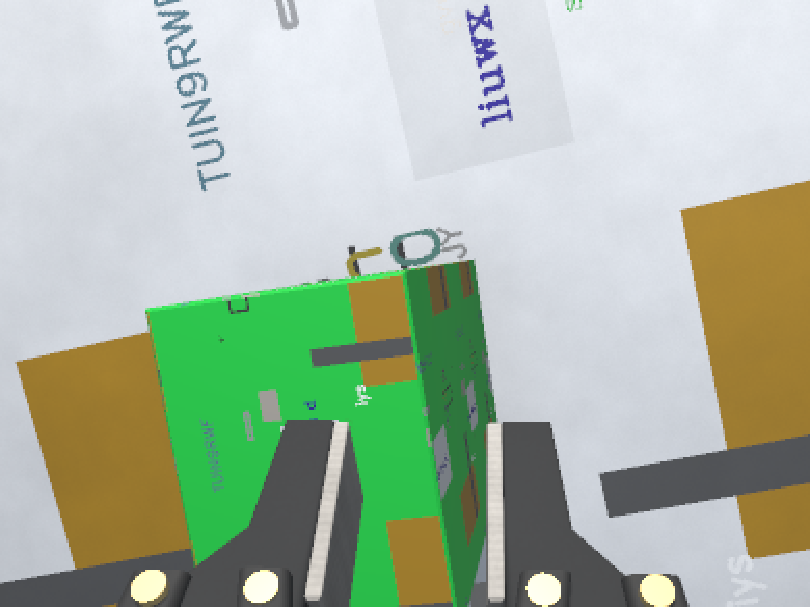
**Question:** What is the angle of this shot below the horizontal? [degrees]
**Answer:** approx. 77 degrees

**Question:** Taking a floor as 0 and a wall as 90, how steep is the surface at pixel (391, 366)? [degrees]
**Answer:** approx. 0 degrees

